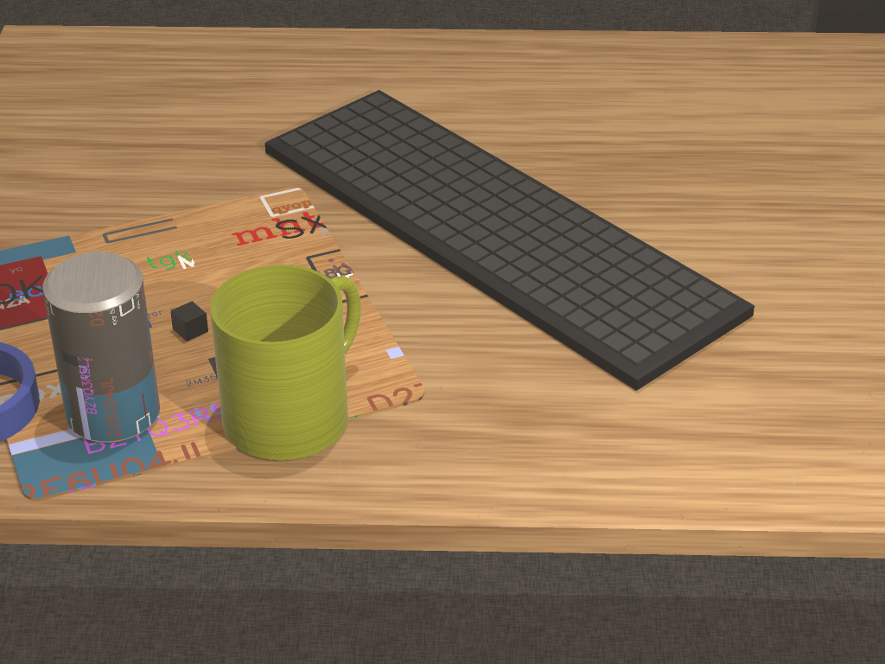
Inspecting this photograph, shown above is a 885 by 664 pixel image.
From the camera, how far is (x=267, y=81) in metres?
1.64

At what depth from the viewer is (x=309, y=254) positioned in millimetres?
1417

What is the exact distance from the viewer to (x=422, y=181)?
147.3 cm

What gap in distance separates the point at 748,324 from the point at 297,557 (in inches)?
49.11

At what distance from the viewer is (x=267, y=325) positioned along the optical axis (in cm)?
126.0

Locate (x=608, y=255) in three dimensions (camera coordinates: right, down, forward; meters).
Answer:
(0.129, -0.060, 1.390)

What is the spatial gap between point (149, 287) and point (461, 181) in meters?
0.27

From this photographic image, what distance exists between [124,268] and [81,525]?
17.4 cm

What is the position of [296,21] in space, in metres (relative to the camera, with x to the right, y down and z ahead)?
(-0.303, -0.643, 3.690)

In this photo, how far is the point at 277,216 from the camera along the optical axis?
145.9 centimetres

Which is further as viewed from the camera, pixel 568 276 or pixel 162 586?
pixel 162 586

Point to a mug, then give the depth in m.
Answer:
[285, 377], 1.182 m

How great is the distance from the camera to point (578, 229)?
141.8cm

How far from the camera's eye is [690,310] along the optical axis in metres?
1.34

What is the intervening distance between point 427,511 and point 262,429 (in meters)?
0.13

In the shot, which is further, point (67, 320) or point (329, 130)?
point (329, 130)

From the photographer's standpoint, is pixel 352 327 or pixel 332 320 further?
pixel 352 327

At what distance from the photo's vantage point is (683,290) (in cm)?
135.9

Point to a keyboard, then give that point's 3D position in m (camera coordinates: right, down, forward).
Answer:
[513, 238], at (0.056, -0.074, 1.409)
